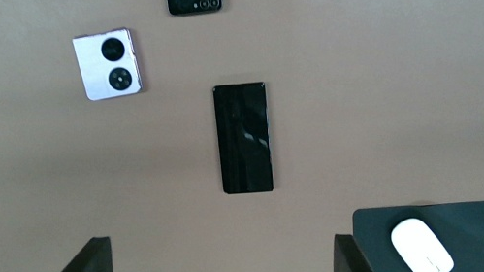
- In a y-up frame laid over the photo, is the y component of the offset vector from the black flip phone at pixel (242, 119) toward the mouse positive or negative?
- Negative.
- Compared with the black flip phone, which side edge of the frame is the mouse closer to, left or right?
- Right.
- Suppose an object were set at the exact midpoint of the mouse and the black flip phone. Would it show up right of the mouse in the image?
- No.
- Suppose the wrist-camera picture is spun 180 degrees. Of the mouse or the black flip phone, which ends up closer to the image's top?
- The mouse.
